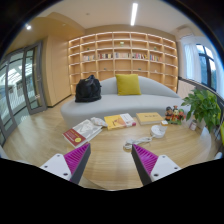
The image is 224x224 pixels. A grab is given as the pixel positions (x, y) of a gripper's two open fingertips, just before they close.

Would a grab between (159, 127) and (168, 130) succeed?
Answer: No

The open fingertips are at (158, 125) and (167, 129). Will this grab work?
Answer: Yes

